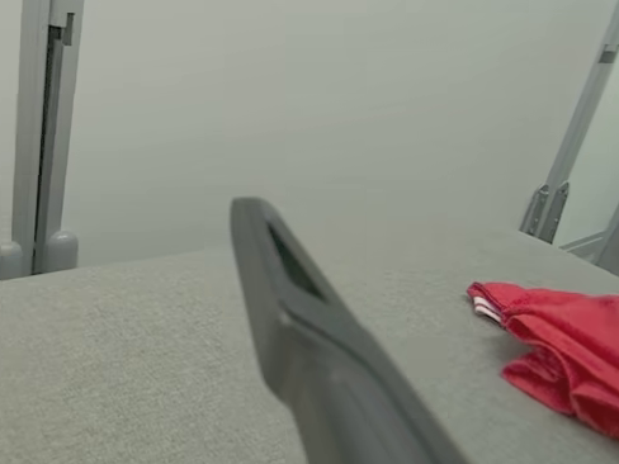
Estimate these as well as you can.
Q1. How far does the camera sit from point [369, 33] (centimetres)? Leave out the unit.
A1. 87.1

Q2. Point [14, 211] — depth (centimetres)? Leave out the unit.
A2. 64.3

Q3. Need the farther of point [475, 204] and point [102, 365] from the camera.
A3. point [475, 204]

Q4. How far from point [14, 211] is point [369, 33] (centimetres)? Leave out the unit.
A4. 52.3

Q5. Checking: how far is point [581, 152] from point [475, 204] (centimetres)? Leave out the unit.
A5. 24.1

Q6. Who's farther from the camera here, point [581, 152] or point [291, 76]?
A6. point [581, 152]

